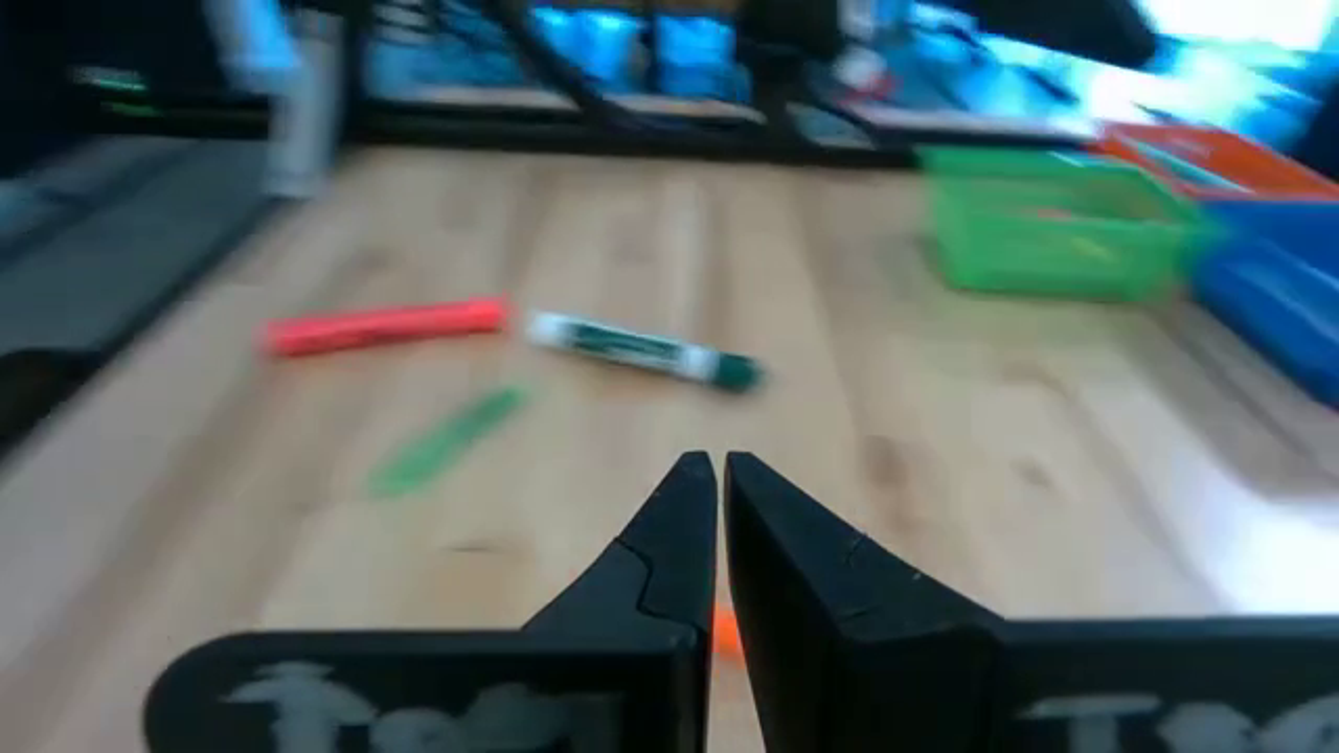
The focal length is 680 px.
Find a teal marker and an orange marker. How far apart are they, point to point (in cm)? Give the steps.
Teal marker: at (672, 356), depth: about 34.3 cm
Orange marker: at (304, 335), depth: about 34.2 cm
Difference in the image plane: about 18.6 cm
Depth difference = 34.3 - 34.2 = 0.1 cm
Total distance = sqrt(difference in the image plane^2 + depth difference^2) = sqrt(18.6^2 + 0.1^2) = 18.6 cm
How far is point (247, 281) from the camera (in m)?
0.406
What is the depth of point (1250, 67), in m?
3.604
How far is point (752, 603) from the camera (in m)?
0.087
